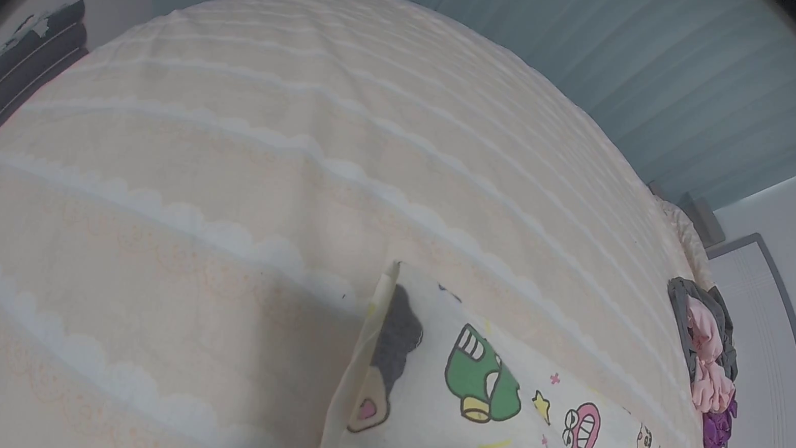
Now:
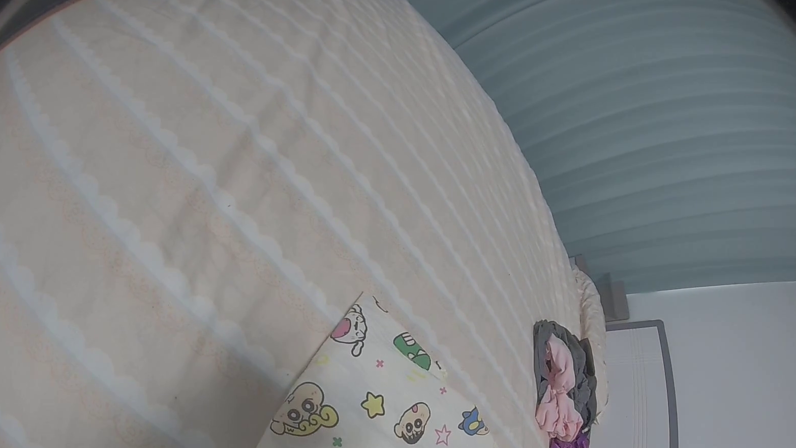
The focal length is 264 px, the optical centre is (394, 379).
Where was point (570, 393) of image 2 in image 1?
[719, 359]
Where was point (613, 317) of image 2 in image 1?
[710, 241]
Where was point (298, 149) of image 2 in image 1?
[391, 163]
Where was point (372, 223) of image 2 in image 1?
[524, 241]
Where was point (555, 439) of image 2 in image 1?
[708, 413]
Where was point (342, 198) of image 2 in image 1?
[480, 218]
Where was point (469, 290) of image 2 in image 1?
[623, 283]
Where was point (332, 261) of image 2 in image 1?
[512, 324]
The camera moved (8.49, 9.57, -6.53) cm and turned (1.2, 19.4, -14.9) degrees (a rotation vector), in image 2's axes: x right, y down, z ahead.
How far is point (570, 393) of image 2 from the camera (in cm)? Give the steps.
Same point in image 1: (719, 359)
Lens distortion: too large to triangulate
Depth ≈ 61.6 cm
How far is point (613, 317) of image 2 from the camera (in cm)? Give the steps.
Same point in image 1: (710, 241)
Lens distortion: too large to triangulate
Depth ≈ 131.4 cm
